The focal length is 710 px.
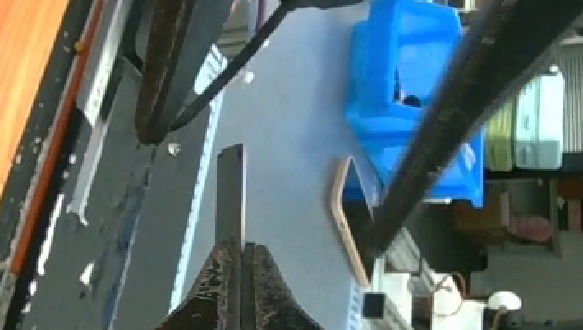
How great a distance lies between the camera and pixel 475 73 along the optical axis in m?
0.144

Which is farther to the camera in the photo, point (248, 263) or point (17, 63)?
point (17, 63)

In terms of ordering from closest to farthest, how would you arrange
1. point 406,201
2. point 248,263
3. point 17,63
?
point 248,263 < point 406,201 < point 17,63

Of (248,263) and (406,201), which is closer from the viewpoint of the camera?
(248,263)

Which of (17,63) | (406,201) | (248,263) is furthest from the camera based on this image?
(17,63)

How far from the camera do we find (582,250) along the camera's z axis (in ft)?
15.075

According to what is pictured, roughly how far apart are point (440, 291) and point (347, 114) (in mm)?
390

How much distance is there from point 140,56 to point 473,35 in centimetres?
30.0

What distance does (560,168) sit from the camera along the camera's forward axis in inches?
179.19

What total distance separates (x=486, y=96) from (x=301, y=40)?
1.761 feet

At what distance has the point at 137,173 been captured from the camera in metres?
0.415

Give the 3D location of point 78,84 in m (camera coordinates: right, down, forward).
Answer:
(-0.118, -0.044, 0.383)

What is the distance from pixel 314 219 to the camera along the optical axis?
683mm

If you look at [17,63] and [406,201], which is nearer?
[406,201]

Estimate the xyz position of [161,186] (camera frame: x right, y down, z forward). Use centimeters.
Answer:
(-8.1, 1.3, 43.8)

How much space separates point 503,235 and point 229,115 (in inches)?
178.06

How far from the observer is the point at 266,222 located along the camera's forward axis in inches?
23.09

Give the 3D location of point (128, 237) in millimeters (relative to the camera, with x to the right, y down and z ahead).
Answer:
(-94, 42, 405)

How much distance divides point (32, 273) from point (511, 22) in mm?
273

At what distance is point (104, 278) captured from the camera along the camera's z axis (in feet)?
1.264

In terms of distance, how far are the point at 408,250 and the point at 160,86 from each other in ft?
2.699

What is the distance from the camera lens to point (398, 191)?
0.531 feet

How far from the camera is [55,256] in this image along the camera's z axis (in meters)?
0.351
